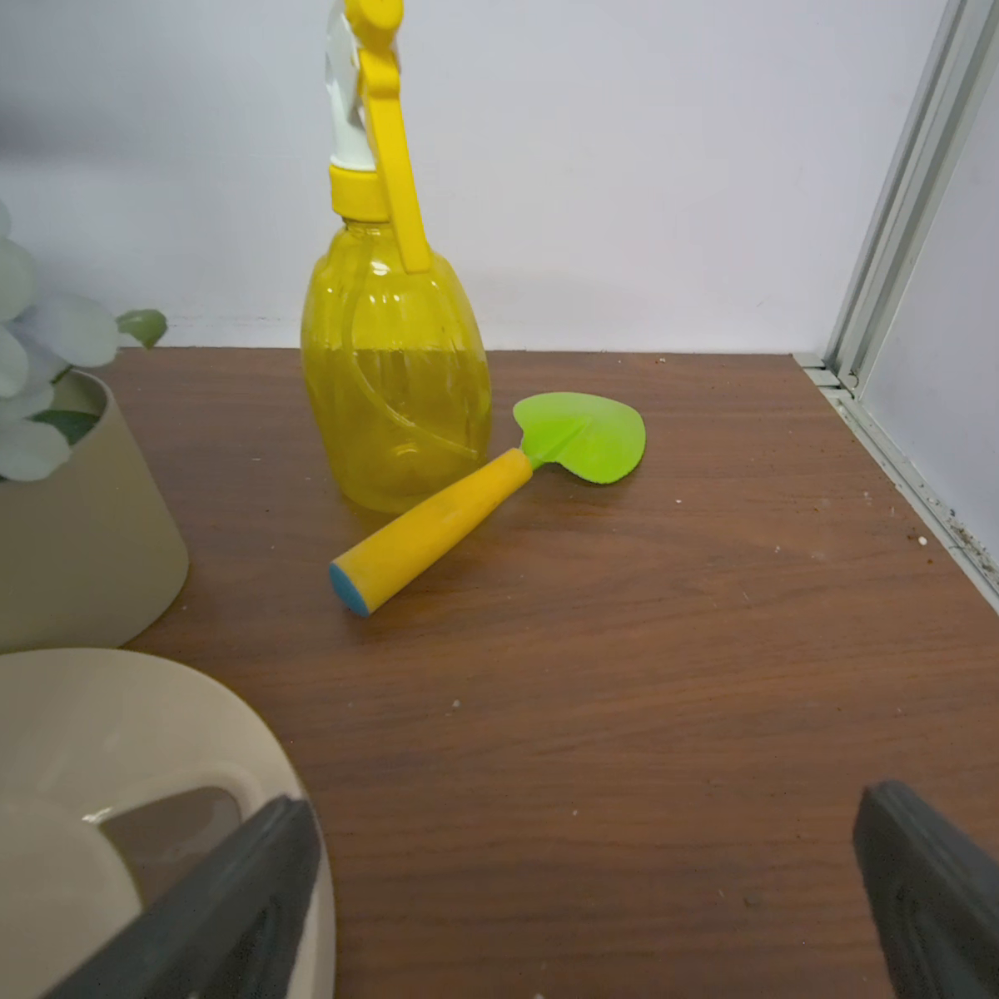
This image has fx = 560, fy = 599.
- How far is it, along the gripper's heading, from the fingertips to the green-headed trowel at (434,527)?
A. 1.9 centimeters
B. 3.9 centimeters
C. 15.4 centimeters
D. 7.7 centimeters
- C
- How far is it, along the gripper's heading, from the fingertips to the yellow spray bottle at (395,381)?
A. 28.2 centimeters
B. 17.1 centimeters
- B
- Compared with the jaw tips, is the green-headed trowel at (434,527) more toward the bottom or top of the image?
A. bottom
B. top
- B
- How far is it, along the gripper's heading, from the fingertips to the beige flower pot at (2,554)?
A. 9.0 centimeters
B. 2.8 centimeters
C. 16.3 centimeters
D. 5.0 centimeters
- A
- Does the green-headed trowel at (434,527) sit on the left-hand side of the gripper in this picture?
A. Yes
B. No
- A
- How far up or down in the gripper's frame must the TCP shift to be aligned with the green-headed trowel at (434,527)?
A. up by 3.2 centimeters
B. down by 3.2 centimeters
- B
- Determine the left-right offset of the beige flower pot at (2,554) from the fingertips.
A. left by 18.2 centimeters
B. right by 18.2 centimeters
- A
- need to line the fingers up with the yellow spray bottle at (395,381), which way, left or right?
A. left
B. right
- A
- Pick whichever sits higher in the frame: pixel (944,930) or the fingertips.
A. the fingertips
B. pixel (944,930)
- A
